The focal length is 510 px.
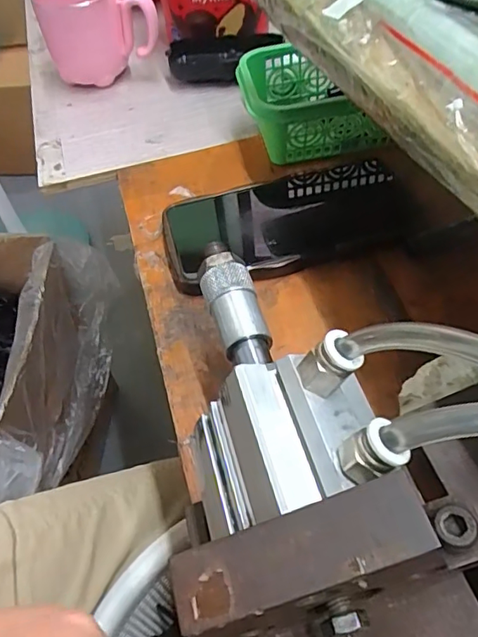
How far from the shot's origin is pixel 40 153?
41.6cm

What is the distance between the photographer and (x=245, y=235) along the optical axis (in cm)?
41.7

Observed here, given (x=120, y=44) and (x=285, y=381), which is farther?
(x=120, y=44)

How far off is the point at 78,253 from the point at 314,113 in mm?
493

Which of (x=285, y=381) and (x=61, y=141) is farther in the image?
(x=61, y=141)

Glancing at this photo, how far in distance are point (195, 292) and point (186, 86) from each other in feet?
0.820

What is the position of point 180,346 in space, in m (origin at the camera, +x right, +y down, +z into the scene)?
(-0.034, 0.016, 0.298)

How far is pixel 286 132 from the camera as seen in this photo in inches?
13.98

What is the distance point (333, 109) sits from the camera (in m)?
0.341

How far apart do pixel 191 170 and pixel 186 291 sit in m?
0.125

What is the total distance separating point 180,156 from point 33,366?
13.98 inches

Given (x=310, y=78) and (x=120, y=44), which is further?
(x=120, y=44)

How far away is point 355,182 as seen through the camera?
403 mm

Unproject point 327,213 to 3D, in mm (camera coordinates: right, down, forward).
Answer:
(72, -87, 419)

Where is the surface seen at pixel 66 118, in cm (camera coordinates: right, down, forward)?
(-15.9, -18.4, 44.7)

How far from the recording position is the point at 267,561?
5.51 inches

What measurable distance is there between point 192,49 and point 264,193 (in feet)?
0.651

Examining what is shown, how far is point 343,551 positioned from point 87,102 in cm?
45.2

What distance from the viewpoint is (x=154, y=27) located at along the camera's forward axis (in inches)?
17.72

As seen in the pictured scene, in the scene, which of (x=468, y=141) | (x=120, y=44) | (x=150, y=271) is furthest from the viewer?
(x=120, y=44)

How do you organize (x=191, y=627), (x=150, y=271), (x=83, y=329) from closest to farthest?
(x=191, y=627) → (x=150, y=271) → (x=83, y=329)

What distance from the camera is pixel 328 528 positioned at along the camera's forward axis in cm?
13.9

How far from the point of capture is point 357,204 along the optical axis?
0.416 metres
